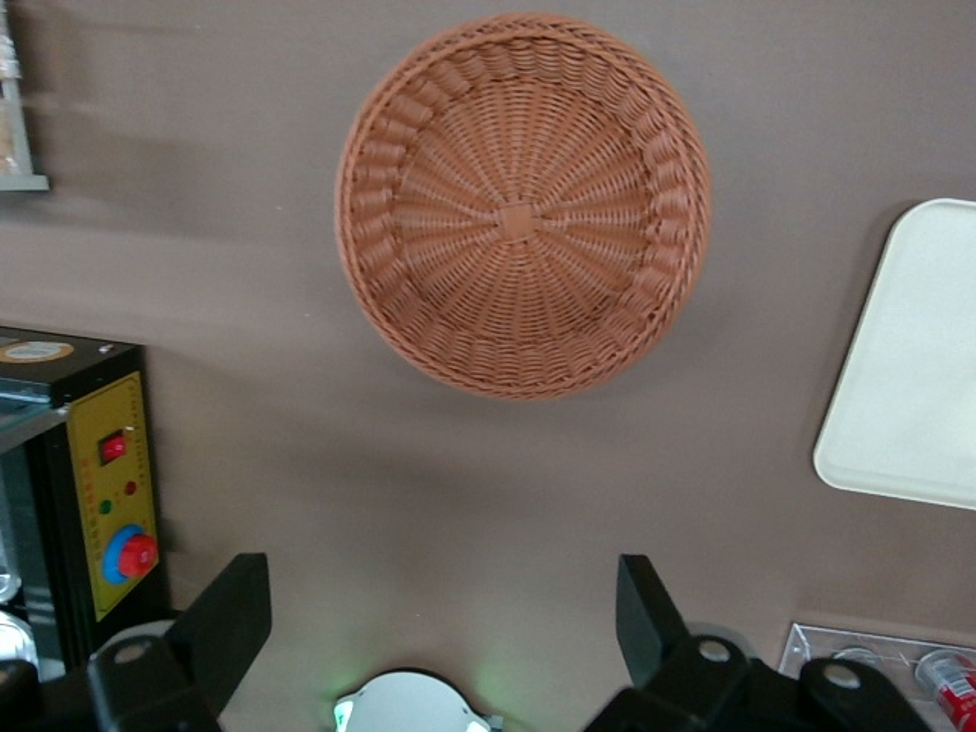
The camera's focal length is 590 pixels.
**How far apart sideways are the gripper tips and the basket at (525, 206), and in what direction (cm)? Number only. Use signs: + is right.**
+4.2

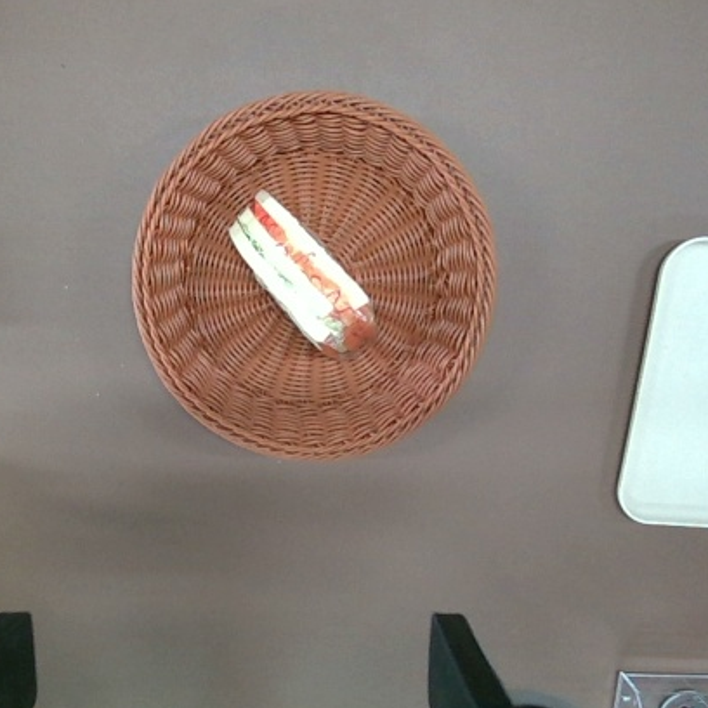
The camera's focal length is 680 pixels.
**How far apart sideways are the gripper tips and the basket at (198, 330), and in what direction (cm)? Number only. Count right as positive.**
-6.3

